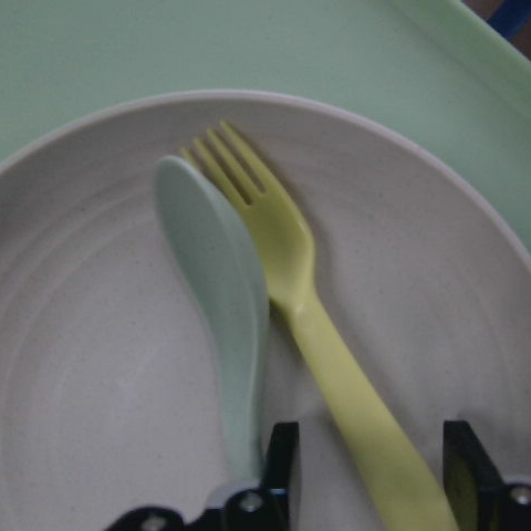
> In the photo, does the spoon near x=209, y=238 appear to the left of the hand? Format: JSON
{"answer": true}
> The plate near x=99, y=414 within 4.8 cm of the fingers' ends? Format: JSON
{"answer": false}
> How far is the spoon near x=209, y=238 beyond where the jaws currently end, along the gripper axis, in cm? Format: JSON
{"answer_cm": 1.2}
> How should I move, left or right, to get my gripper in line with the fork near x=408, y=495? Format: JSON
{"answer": "right"}
